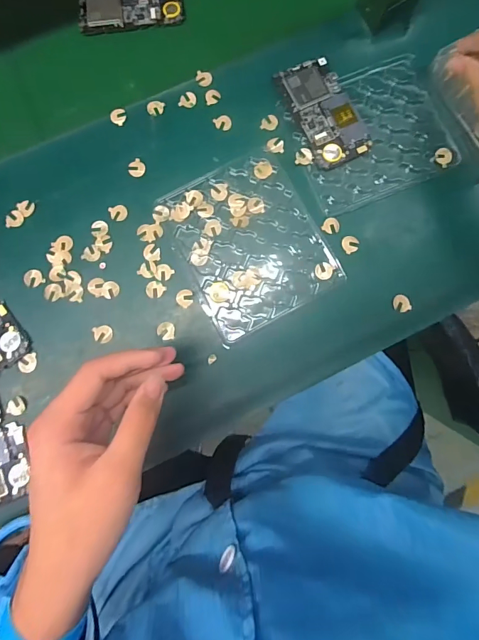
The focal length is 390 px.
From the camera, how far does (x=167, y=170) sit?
1.349 feet

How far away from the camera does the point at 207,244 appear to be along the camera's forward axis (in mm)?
409

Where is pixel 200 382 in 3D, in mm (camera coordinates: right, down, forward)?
(-38, 57, 410)

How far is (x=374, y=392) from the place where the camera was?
1.793 feet

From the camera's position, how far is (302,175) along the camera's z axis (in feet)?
1.321

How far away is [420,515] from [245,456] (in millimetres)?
266

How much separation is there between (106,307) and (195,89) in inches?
10.21

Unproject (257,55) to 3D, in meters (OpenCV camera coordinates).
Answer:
(0.021, -0.303, 0.403)

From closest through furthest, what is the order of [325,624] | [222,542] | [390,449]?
[325,624]
[222,542]
[390,449]

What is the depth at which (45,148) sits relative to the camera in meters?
0.412

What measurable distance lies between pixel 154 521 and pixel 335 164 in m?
0.466

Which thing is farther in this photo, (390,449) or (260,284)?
(390,449)

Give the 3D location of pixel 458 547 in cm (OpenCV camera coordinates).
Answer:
(13.9, 13.9, 28.1)

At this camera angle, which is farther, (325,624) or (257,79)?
(257,79)

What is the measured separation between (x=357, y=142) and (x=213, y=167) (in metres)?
0.159

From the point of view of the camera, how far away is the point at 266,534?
0.372 m

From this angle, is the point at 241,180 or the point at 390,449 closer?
the point at 241,180

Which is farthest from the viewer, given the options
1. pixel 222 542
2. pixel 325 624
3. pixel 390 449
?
pixel 390 449

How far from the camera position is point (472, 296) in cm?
41.8

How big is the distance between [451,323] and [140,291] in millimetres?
417

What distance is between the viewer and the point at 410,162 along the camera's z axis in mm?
404

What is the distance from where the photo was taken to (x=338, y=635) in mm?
262

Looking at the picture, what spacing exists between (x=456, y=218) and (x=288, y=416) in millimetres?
336
